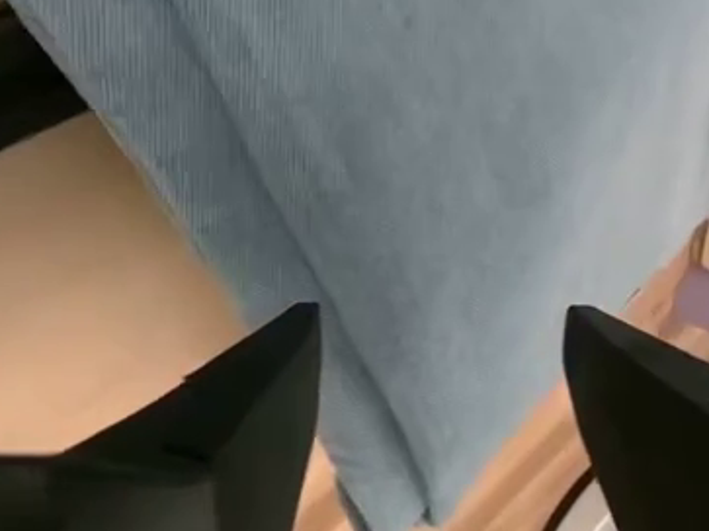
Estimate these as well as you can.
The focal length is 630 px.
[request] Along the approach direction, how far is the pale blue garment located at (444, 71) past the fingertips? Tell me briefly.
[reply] Roughly 0.024m ahead of the tips.
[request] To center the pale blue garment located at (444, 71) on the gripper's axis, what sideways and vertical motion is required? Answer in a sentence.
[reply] Move 0.001m right and 0.041m up to align with the pale blue garment located at (444, 71).
